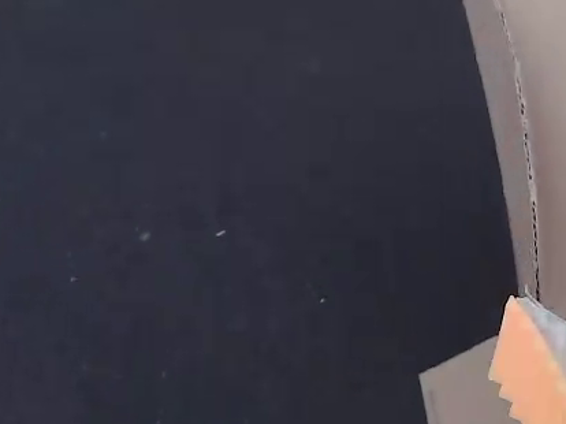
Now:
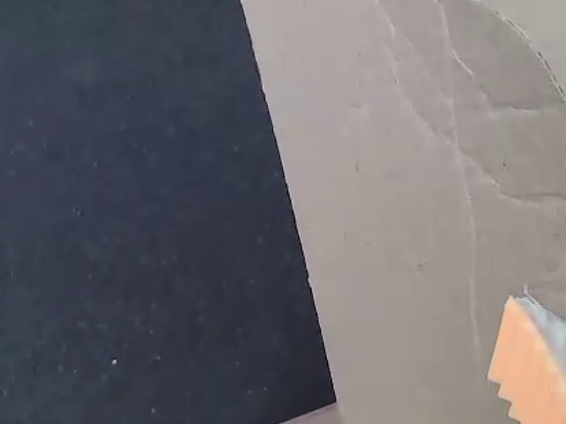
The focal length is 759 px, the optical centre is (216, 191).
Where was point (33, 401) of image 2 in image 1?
[249, 322]
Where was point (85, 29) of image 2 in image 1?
[316, 43]
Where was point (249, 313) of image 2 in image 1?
[430, 277]
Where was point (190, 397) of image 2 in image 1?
[378, 336]
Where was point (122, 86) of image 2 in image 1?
[344, 90]
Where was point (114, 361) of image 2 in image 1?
[321, 299]
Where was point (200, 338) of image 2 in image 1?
[391, 290]
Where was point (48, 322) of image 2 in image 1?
[271, 259]
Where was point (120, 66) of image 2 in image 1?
[344, 75]
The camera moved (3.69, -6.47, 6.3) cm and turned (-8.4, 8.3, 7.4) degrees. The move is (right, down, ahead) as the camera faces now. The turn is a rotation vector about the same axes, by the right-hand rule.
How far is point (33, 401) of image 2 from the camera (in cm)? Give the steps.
Match in image 1: (249, 322)
Lens distortion: too large to triangulate
Estimated depth ≈ 25.2 cm
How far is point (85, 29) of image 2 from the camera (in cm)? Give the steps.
Match in image 1: (316, 43)
Lens distortion: too large to triangulate
Estimated depth ≈ 29.6 cm
